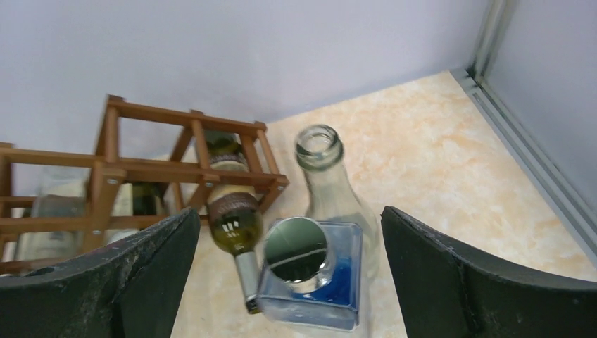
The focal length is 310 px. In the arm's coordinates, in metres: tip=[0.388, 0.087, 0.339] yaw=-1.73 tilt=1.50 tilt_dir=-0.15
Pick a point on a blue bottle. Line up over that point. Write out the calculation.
Blue bottle: at (338, 281)
Where the gripper would land: (349, 325)
Gap right in the image ≈ 0.016 m (measured parallel to the ground, though from here the point appears left of the landing spot)
Gap up in the image ≈ -0.021 m (measured parallel to the ground, though from here the point appears above the landing spot)
Image right, in the arm's axes = (cos(yaw), sin(yaw)) = (cos(-1.73), sin(-1.73)) = (-0.159, -0.987)
Image up, in the arm's axes = (-sin(yaw), cos(yaw)) = (0.987, -0.159)
Move = gap right · image right + gap up · image up = 0.016 · (-0.159, -0.987) + (-0.021) · (0.987, -0.159) = (-0.023, -0.012) m
New position = tip + move = (0.388, 0.087) + (-0.023, -0.012) = (0.365, 0.075) m
Distance to move = √((-0.023)² + (-0.012)²) = 0.026 m
Lined up before the move (within 0.02 m)? 0.026 ≥ 0.02, so no
